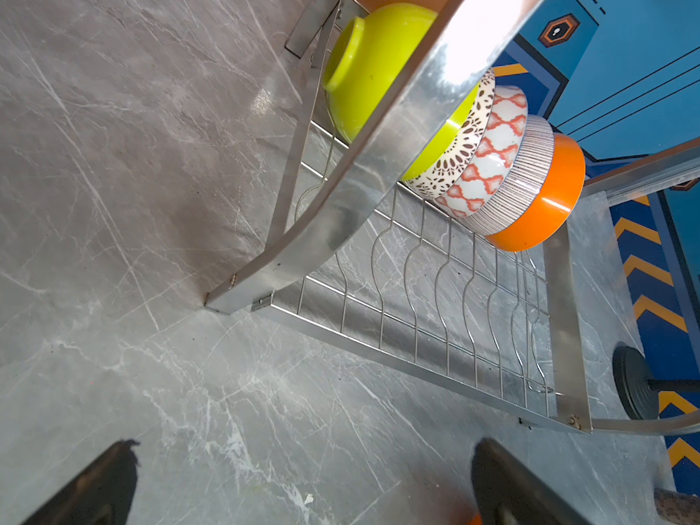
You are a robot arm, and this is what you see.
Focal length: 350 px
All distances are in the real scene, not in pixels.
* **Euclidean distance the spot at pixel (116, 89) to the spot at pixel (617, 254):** 35 inches
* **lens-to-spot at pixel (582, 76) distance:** 24 inches
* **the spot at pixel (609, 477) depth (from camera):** 21 inches
